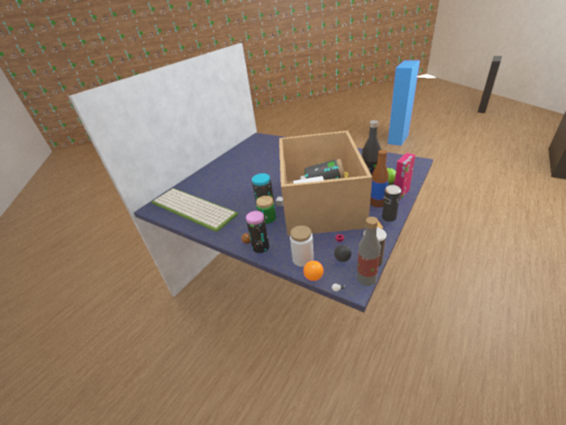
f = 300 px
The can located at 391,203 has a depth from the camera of 1.08 m.
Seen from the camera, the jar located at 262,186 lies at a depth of 1.19 m.
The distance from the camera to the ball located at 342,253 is 0.96 m.
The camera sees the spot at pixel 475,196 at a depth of 2.17 m.
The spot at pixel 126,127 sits 1.24 m from the camera.
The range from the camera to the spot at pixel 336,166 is 1.11 m.
